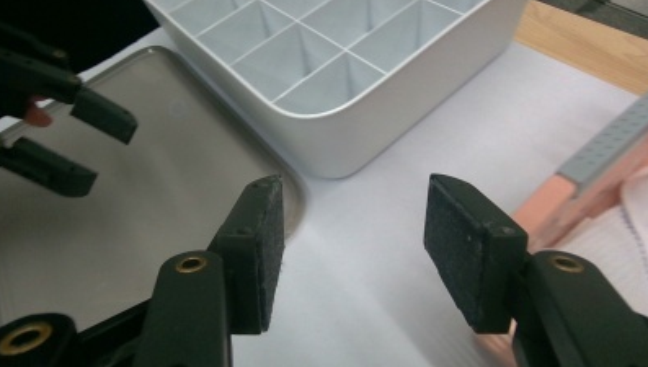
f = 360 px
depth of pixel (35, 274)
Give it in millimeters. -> approximately 271 mm
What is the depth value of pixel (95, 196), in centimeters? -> approximately 30.4 cm
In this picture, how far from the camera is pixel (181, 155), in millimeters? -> approximately 311 mm
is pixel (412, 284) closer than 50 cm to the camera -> yes
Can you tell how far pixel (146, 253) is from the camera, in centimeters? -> approximately 26.4 cm
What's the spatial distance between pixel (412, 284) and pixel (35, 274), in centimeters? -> approximately 28.1 cm
